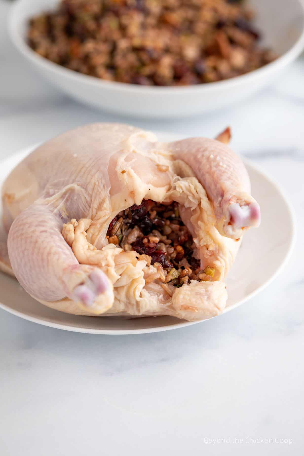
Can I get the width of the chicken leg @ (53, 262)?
about 3.5 cm
